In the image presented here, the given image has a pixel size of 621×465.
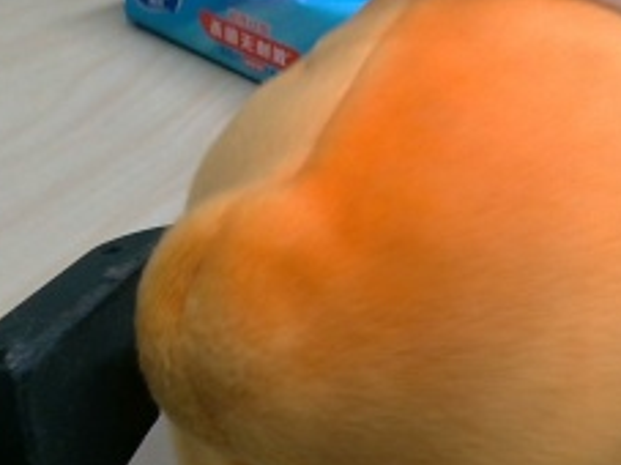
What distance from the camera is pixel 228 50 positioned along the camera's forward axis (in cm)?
31.3

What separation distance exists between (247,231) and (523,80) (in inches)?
1.37

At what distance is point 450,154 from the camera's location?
6.1cm

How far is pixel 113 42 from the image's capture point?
1.099ft

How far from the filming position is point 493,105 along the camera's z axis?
0.063 meters

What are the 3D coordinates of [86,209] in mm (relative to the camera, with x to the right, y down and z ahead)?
(-80, -9, 233)

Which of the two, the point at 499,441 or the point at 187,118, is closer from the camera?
the point at 499,441

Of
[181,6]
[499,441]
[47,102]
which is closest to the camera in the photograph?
[499,441]

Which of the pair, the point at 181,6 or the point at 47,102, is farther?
the point at 181,6

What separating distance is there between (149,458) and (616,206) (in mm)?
139

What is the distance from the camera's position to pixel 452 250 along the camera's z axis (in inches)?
2.32

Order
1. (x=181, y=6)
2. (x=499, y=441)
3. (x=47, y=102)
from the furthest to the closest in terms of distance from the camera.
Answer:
(x=181, y=6)
(x=47, y=102)
(x=499, y=441)

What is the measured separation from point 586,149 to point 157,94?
26.7cm

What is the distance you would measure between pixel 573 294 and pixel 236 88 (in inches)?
10.84

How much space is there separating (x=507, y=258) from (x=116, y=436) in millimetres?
52

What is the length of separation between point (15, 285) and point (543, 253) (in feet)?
0.605

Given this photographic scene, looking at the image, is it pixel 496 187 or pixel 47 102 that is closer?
pixel 496 187

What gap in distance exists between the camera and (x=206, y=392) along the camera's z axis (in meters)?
0.063

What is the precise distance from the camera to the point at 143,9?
1.093ft

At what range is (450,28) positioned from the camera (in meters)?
0.078

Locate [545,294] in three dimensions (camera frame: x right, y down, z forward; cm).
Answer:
(2.4, 0.6, 5.8)

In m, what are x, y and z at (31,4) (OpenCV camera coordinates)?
(-0.154, -0.129, 0.358)

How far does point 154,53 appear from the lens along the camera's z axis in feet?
1.090
